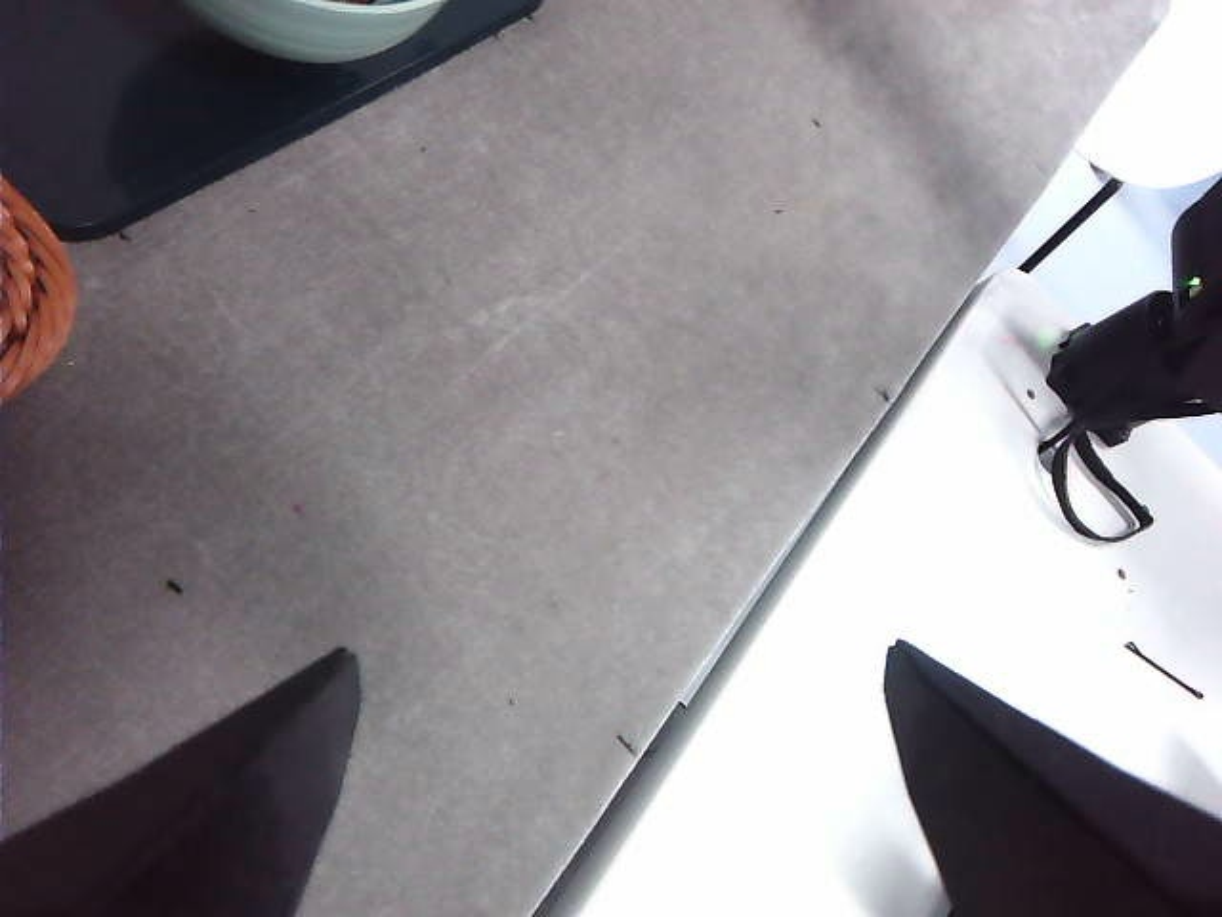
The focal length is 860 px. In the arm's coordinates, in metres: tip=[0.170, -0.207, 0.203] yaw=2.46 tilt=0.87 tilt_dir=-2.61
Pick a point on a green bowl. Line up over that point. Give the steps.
Green bowl: at (294, 29)
Going straight down, the gripper lands at: (409, 785)
Gap right in the picture ≈ -0.072 m
Gap up in the picture ≈ 0.226 m
Picture right, in the arm's axes = (cos(yaw), sin(yaw)) = (cos(2.46), sin(2.46)) = (-0.777, 0.630)
Picture up, in the arm's axes = (-sin(yaw), cos(yaw)) = (-0.630, -0.777)
Move = gap right × picture right + gap up × picture up = -0.072 × (-0.777, 0.630) + 0.226 × (-0.630, -0.777) = (-0.086, -0.221) m
Goal = tip + move = (0.170, -0.207) + (-0.086, -0.221) = (0.084, -0.428) m
Distance to move = √((-0.086)² + (-0.221)²) = 0.237 m
Lined up before moving (within 0.02 m)? 0.237 ≥ 0.02, so no
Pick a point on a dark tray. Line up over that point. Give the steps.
Dark tray: at (134, 106)
Going straight down, the gripper lands at: (409, 785)
Gap right in the picture ≈ -0.123 m
Gap up in the picture ≈ 0.221 m
Picture right, in the arm's axes = (cos(yaw), sin(yaw)) = (cos(2.46), sin(2.46)) = (-0.777, 0.630)
Picture up, in the arm's axes = (-sin(yaw), cos(yaw)) = (-0.630, -0.777)
Move = gap right × picture right + gap up × picture up = -0.123 × (-0.777, 0.630) + 0.221 × (-0.630, -0.777) = (-0.044, -0.249) m
Goal = tip + move = (0.170, -0.207) + (-0.044, -0.249) = (0.126, -0.456) m
Distance to move = √((-0.044)² + (-0.249)²) = 0.253 m
Lined up before moving (within 0.02 m)? 0.253 ≥ 0.02, so no
